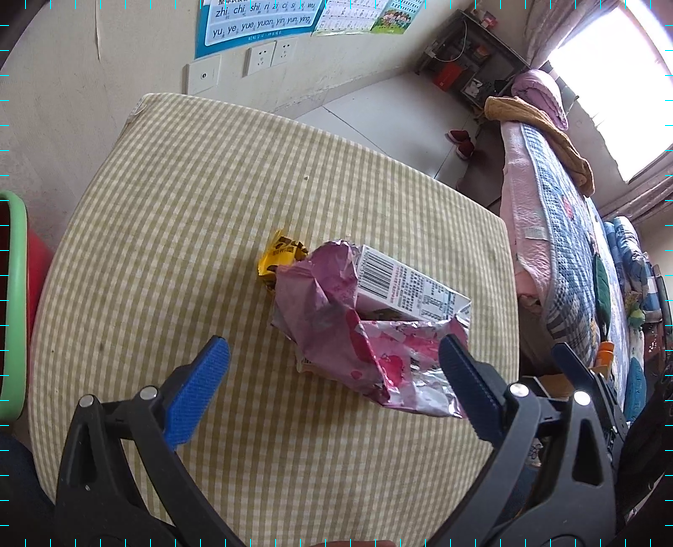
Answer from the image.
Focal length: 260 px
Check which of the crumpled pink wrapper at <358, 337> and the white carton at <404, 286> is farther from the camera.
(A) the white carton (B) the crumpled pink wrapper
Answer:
A
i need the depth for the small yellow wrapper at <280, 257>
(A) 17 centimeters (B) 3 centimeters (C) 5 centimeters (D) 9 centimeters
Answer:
A
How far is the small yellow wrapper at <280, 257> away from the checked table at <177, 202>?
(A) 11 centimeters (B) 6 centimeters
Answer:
A
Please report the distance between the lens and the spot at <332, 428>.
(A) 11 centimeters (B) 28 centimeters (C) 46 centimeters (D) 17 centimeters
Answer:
D
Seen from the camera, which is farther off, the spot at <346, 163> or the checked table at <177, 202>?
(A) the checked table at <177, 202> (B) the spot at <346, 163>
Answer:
B
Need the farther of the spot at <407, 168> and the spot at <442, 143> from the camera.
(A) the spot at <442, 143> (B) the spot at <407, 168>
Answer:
A
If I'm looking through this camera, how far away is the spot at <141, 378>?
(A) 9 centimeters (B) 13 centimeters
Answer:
B
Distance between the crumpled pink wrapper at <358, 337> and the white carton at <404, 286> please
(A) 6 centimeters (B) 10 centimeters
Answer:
A
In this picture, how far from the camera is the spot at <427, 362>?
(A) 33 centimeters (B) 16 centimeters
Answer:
B
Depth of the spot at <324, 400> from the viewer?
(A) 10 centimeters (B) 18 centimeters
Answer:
B
